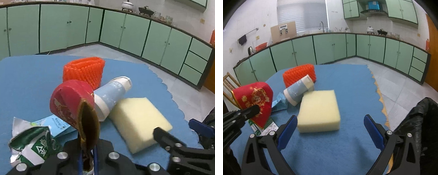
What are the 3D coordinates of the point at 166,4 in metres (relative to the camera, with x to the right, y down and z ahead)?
(1.215, -1.633, 2.053)

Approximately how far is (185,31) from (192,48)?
0.881 feet

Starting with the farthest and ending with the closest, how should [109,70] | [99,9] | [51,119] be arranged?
1. [99,9]
2. [109,70]
3. [51,119]

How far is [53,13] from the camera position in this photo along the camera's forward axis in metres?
1.45

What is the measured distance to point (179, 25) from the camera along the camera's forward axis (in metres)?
2.08

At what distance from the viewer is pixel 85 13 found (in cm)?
192.8

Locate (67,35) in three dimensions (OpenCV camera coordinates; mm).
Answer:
(-591, -808, 1840)

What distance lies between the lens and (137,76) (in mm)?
404

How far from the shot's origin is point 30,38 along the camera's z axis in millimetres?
1359

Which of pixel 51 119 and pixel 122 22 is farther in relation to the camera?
pixel 122 22

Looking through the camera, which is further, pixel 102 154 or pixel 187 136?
pixel 187 136

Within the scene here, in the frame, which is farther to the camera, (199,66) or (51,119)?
(199,66)

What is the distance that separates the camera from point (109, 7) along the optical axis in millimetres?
2702

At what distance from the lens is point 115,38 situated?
2.40 m

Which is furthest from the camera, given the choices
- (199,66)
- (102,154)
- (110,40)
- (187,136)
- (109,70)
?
(110,40)

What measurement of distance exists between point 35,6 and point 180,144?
174.9cm

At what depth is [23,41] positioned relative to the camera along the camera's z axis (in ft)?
4.23

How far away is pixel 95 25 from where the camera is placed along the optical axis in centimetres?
230.3

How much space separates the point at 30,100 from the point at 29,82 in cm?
7.2

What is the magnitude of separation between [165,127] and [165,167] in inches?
2.57

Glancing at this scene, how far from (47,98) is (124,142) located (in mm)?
170

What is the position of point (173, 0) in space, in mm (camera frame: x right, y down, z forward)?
(1361, -1696, 1919)

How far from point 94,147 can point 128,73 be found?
345 millimetres
